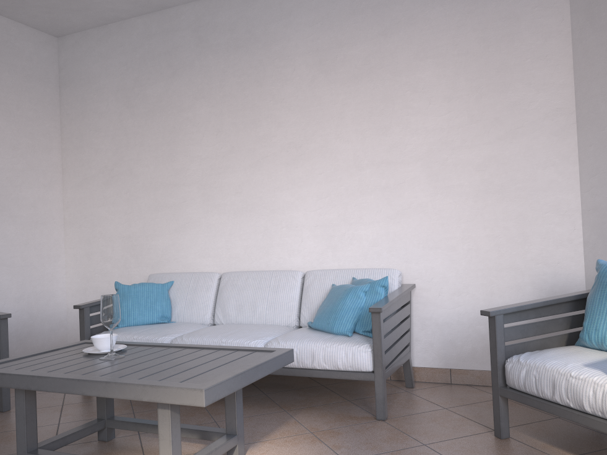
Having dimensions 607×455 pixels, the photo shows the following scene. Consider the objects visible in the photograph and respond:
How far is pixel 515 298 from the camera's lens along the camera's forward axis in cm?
337

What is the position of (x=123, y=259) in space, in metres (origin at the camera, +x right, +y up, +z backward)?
(-1.52, -0.27, -4.64)

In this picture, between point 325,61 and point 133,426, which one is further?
point 325,61

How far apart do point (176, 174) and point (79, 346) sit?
1905 mm

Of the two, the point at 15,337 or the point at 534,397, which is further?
the point at 15,337

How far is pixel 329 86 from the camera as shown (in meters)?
3.88

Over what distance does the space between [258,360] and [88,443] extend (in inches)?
44.4

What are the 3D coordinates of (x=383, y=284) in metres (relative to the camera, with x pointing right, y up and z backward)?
(0.47, -0.33, -3.17)

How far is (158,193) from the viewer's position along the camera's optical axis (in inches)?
177

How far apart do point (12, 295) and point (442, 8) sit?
3.89 m

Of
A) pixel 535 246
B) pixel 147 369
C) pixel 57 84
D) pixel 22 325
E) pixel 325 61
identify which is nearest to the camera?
pixel 147 369

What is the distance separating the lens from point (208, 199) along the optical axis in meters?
4.29

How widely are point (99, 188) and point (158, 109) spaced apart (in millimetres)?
895

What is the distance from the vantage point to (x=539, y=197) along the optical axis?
3.32m

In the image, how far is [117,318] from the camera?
2.47m

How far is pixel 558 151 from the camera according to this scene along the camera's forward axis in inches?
129

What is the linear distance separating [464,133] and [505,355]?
1.53 metres

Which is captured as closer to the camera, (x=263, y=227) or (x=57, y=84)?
(x=263, y=227)

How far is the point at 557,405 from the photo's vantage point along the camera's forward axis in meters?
2.23

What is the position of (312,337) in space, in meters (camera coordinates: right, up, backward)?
(0.05, -0.63, -3.14)

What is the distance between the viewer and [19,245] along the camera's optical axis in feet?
14.7

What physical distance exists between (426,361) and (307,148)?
5.52ft

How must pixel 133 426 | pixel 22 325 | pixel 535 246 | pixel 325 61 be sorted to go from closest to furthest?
1. pixel 133 426
2. pixel 535 246
3. pixel 325 61
4. pixel 22 325
